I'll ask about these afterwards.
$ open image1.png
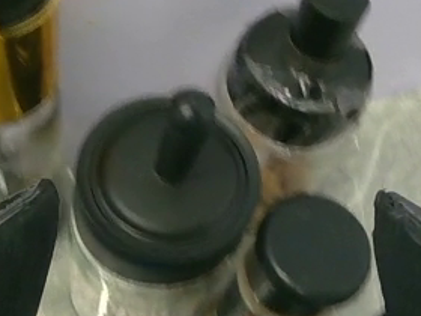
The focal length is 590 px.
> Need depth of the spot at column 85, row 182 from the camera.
~19.0cm
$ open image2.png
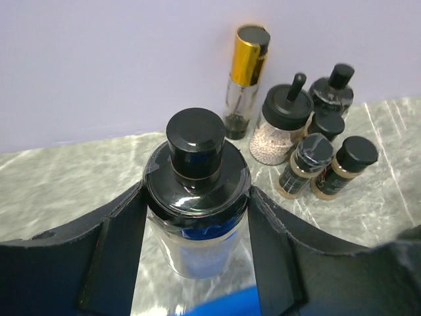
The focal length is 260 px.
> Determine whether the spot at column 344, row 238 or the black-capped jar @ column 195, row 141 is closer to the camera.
the black-capped jar @ column 195, row 141
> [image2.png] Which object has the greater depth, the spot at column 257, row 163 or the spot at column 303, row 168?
the spot at column 257, row 163
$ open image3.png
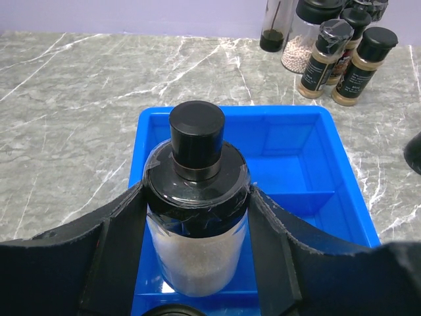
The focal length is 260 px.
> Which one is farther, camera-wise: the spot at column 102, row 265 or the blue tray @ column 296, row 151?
the blue tray @ column 296, row 151
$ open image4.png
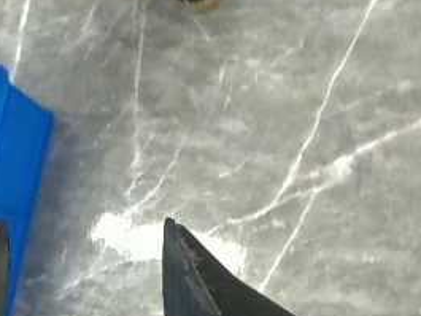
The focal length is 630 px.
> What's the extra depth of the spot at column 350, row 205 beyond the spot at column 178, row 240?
~29.2cm
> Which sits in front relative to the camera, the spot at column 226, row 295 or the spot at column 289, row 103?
the spot at column 226, row 295
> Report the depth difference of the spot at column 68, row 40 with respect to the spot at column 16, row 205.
~6.8cm
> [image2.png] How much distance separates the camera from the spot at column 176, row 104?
~38.7cm
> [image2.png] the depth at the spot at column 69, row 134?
~38.9cm
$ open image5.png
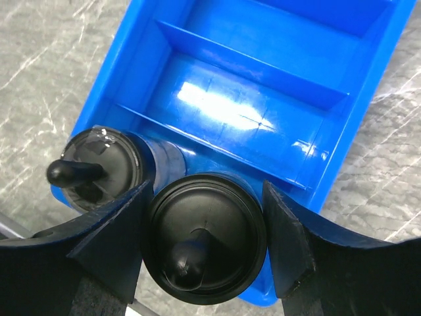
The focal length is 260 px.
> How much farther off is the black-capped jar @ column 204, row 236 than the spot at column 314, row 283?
~4.3cm
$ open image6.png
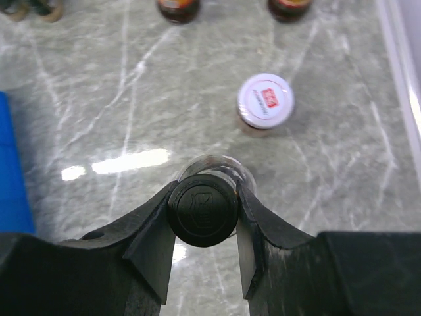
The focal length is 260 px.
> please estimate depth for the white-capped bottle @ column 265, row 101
~28.7cm
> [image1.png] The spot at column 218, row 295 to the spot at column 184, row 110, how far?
~11.3cm
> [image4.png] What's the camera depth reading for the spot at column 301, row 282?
~41.4cm
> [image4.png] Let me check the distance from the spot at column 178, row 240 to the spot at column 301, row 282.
~29.9cm
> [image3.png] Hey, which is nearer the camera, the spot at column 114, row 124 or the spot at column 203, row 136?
the spot at column 203, row 136
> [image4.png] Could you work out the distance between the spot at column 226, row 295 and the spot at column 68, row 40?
~43.0cm
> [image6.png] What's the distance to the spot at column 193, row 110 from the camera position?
~38.6cm
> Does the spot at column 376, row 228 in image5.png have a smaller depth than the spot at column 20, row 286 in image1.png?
no
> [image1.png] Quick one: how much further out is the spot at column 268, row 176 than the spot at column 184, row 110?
~9.9cm
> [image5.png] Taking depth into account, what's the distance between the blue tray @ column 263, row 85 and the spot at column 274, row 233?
~18.9cm
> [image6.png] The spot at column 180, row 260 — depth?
~37.5cm
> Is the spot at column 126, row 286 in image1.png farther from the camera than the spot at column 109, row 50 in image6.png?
no
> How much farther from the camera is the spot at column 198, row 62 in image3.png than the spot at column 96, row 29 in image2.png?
17.0cm
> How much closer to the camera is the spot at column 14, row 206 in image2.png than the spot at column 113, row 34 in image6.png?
5.4cm
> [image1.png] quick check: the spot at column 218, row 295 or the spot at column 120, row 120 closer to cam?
the spot at column 120, row 120
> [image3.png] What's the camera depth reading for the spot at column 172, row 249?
~14.7cm
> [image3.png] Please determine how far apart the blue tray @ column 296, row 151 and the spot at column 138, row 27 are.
~37.4cm
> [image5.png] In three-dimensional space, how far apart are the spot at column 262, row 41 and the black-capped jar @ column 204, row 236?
~23.2cm
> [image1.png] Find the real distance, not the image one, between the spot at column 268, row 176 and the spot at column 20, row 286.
~14.9cm
